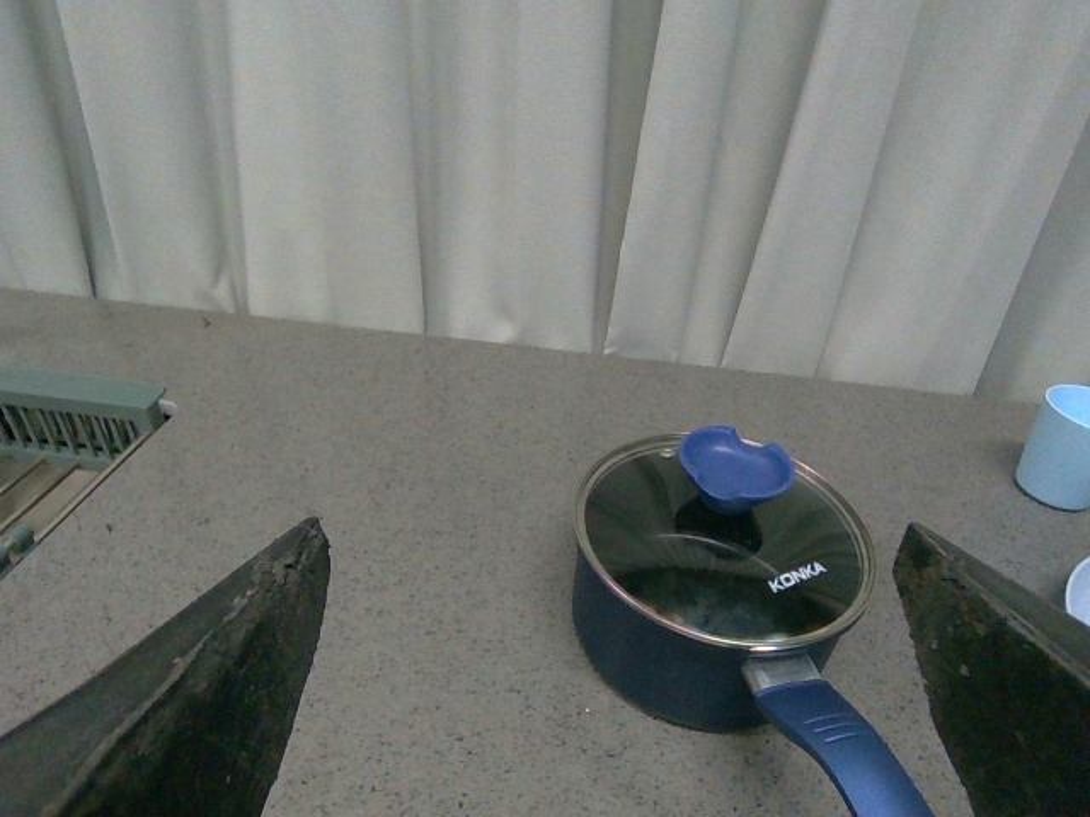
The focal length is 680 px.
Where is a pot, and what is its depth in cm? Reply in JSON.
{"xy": [762, 577], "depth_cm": 35.6}
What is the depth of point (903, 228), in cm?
62.6
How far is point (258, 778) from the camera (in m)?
0.081
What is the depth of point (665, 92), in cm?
56.0
